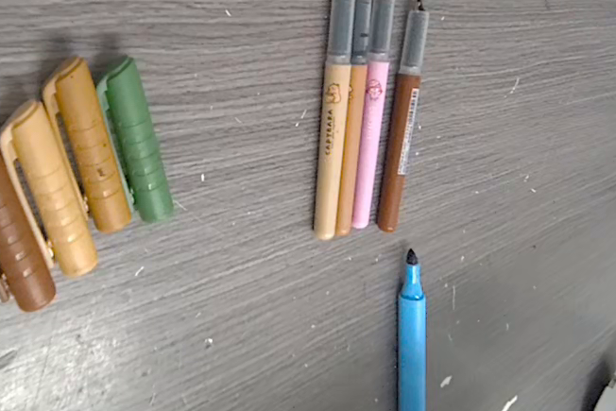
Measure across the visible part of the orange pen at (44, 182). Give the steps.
Actual span ≈ 5.8 cm
Edges: (18, 108), (77, 276)
Span in pixels = sqrt((77 - 18)^2 + (276 - 108)^2) = 178 px
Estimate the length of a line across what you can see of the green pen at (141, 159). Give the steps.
Actual span ≈ 5.6 cm
Edges: (114, 67), (159, 220)
Span in pixels = sqrt((159 - 114)^2 + (220 - 67)^2) = 159 px
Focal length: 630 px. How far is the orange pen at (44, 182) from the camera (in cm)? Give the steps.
Distance from the camera = focal length * actual span / span in pixels = 630 * 5.8 / 178 = 20.5 cm
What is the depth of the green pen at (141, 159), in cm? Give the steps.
Distance from the camera = focal length * actual span / span in pixels = 630 * 5.6 / 159 = 22.2 cm
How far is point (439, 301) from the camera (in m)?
0.406
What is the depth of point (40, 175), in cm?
20.3
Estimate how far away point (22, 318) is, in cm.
22.0
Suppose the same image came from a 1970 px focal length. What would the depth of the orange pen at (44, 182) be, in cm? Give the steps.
Distance from the camera = focal length * actual span / span in pixels = 1970 * 5.8 / 178 = 64.2 cm
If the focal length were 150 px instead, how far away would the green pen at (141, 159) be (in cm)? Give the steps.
Distance from the camera = focal length * actual span / span in pixels = 150 * 5.6 / 159 = 5.3 cm
